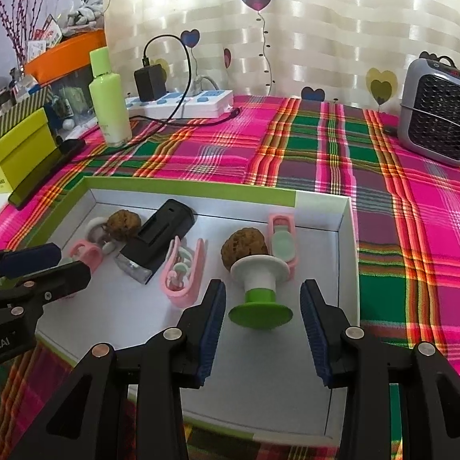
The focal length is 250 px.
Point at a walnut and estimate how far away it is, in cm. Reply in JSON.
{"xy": [245, 242], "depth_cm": 15.0}
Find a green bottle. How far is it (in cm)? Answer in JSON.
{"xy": [105, 89], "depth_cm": 24.9}
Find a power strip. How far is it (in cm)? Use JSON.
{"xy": [210, 103], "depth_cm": 33.6}
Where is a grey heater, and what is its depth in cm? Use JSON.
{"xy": [443, 101], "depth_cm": 21.0}
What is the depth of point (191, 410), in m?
0.101
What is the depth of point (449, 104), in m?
0.208
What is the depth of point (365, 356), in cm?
6.4
